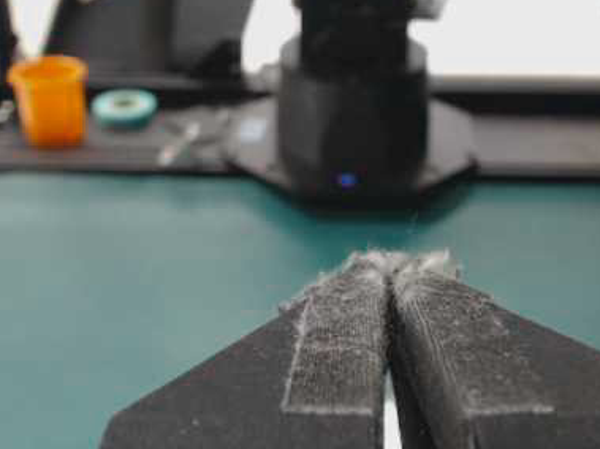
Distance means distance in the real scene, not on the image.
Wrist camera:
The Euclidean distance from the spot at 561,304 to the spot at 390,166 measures 18.8 cm.
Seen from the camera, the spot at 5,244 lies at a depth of 73.4 cm.
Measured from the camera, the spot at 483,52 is 107.3 cm away.
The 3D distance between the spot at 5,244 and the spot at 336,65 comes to 27.3 cm.
